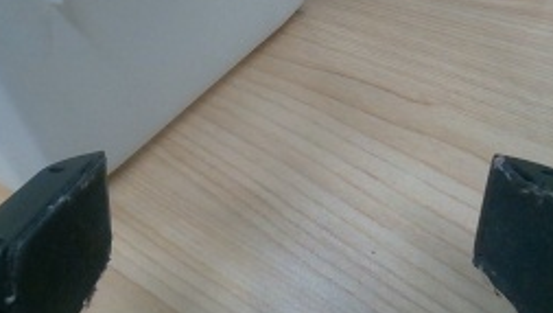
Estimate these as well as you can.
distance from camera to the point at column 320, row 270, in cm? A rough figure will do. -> Approximately 14 cm.
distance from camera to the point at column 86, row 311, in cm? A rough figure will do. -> Approximately 13 cm.
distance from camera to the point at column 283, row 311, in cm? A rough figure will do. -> Approximately 13 cm.
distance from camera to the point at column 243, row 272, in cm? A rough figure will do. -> Approximately 14 cm.
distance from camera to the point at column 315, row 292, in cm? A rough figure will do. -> Approximately 13 cm.
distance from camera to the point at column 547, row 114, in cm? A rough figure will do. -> Approximately 17 cm.
